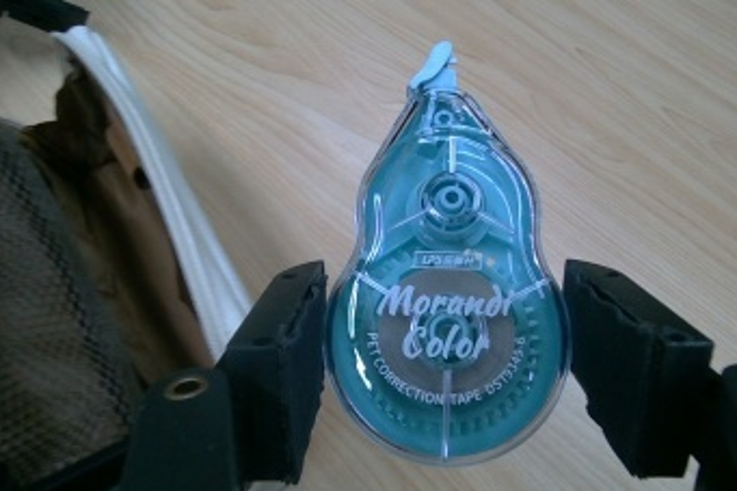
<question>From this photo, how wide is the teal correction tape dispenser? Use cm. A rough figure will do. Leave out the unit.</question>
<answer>4</answer>
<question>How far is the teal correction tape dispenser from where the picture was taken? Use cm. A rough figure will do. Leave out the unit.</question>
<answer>8</answer>
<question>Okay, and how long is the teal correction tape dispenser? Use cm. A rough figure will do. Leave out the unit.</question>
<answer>6</answer>
